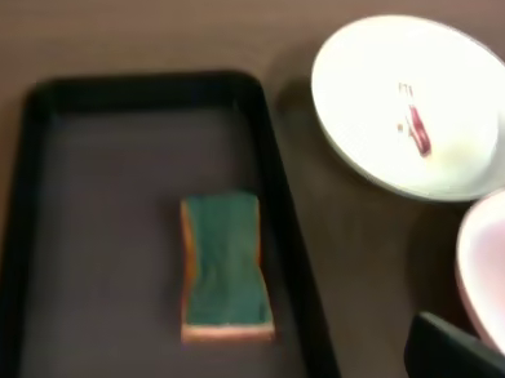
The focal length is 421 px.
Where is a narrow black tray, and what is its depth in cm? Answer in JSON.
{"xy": [47, 229], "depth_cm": 29.9}
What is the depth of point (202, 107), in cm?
36.9
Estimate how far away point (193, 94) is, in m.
0.36
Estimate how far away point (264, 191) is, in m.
0.32
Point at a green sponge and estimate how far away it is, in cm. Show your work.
Position in the image: (224, 265)
Edge pixels: (224, 194), (228, 340)
Apparent size = sqrt((228 - 224)^2 + (340 - 194)^2) = 146 px
Physical size ≈ 9.5 cm
Distance = focal length * physical size / apparent size = 421 * 9.5 / 146 = 27.4 cm
